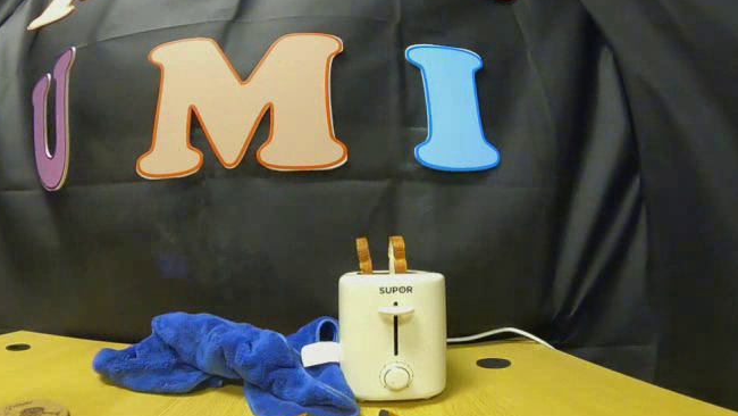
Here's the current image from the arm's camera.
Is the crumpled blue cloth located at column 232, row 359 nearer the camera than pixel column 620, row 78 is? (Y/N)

Y

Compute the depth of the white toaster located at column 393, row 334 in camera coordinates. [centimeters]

The distance from the camera to the white toaster located at column 393, row 334 is 39.3cm.

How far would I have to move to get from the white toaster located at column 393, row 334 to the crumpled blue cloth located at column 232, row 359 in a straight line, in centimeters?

The vector from the white toaster located at column 393, row 334 to the crumpled blue cloth located at column 232, row 359 has a length of 20.4cm.

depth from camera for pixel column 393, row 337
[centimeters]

The z-distance from the camera to pixel column 393, row 337 is 39.3cm.

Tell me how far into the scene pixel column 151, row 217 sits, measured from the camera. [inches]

Pixel column 151, row 217 is at a depth of 23.1in.

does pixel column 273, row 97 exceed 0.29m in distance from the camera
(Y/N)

Y

